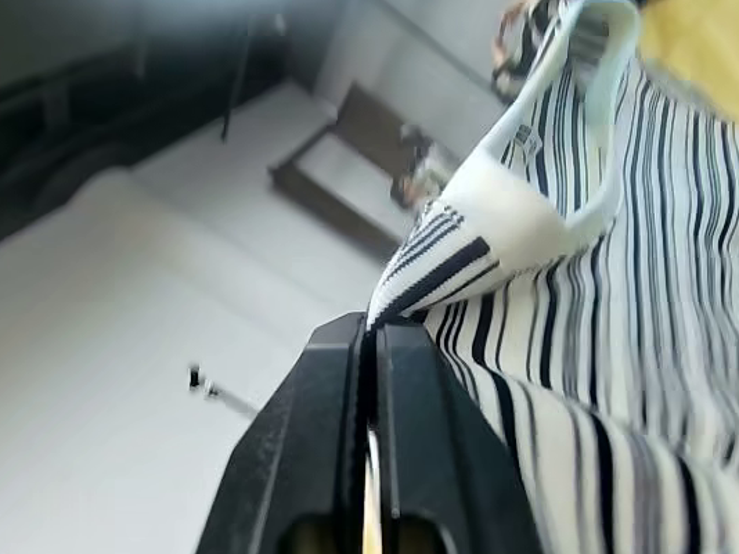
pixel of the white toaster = White toaster not found.
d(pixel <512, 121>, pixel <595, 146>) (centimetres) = 3.5
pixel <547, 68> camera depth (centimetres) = 12.7
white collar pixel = <561, 100>
